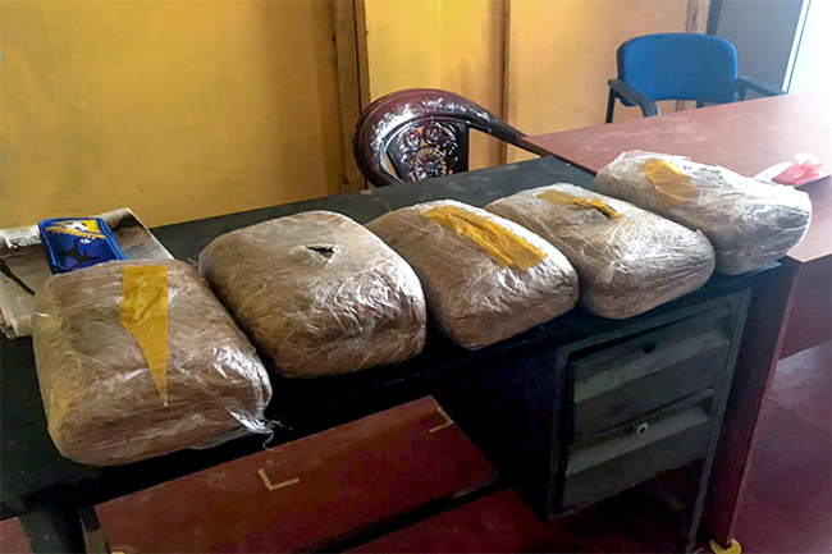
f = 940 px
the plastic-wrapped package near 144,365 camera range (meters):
1.32
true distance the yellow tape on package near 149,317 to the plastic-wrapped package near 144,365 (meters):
0.09
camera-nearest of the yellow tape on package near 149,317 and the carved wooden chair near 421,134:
yellow tape on package
